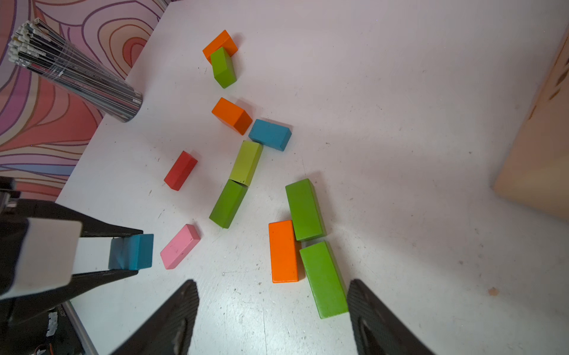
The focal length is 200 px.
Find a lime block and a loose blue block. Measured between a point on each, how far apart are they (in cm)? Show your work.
Lime block: pixel (246, 161), depth ≈ 29.1 cm
Loose blue block: pixel (270, 135), depth ≈ 28.9 cm
Gap across the image ≈ 5.0 cm
Depth gap = 29.1 - 28.9 = 0.2 cm
Distance = sqrt(gap across the image^2 + depth gap^2) = sqrt(5.0^2 + 0.2^2) = 5.0 cm
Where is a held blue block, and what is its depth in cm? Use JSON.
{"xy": [137, 250], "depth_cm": 19.0}
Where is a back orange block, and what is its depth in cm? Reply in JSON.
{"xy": [220, 45], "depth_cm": 37.9}
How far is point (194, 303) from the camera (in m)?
0.092
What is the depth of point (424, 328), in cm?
17.7
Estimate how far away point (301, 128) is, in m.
0.290
